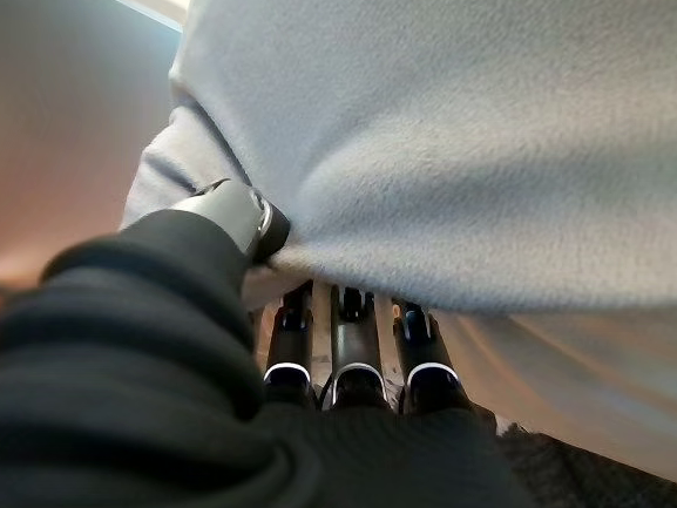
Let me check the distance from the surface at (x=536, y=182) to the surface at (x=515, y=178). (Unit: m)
Approximately 0.004 meters.

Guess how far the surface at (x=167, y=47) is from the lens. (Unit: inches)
Approximately 25.2 inches.

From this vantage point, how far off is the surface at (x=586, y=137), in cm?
Approximately 7.6 centimeters.

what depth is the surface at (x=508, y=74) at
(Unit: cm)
Approximately 8.0 centimeters.

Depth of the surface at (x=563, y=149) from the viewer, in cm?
Approximately 7.7 centimeters.

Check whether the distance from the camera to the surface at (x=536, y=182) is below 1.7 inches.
No.

